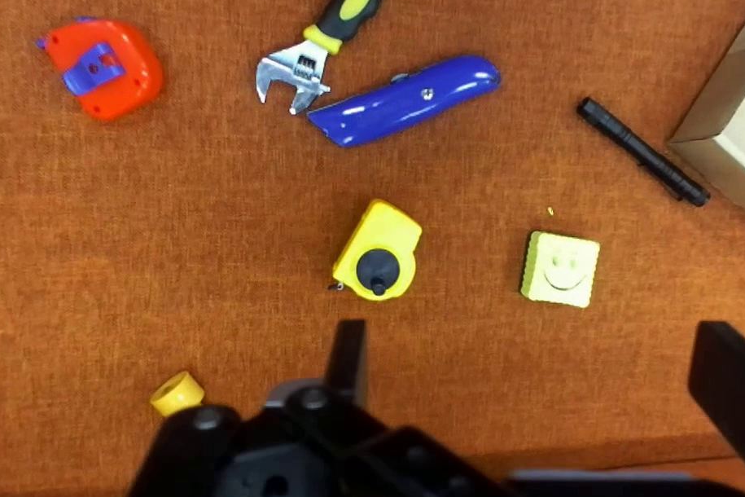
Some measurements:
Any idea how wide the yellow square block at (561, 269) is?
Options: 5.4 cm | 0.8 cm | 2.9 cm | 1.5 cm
5.4 cm
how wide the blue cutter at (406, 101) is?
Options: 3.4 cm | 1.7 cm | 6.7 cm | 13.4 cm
3.4 cm
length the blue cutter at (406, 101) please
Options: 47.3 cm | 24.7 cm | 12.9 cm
12.9 cm
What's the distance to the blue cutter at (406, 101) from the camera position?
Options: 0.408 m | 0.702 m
0.408 m
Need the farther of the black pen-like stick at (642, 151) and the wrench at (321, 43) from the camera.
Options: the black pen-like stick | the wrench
the black pen-like stick
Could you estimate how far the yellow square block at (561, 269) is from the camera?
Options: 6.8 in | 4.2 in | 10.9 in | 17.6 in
17.6 in
